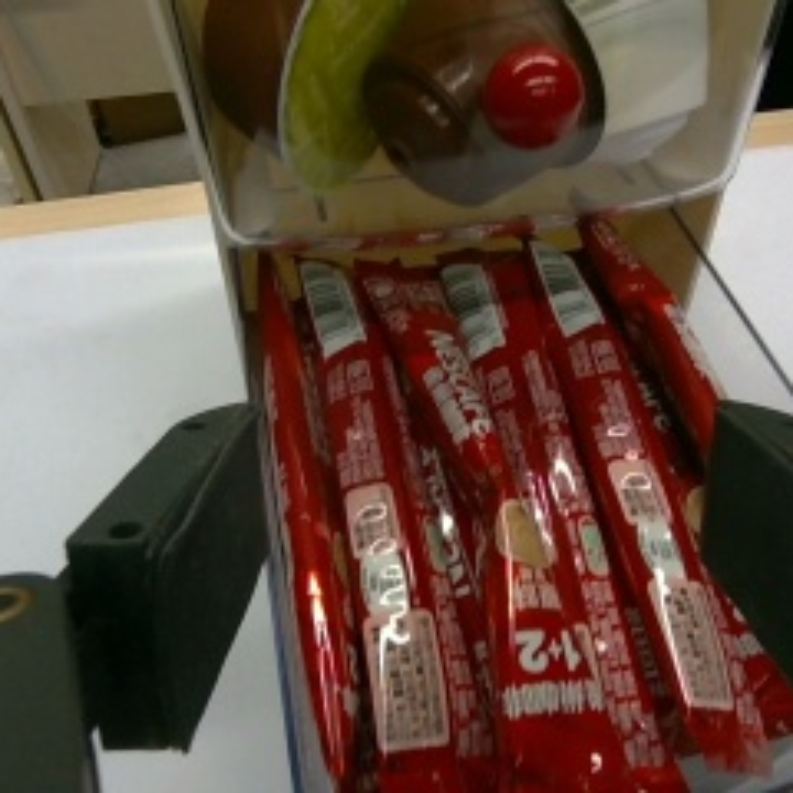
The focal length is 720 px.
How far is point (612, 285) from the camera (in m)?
0.197
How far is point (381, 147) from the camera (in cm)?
15.6
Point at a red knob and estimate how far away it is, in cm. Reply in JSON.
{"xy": [533, 90], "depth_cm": 12.3}
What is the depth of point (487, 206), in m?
0.159
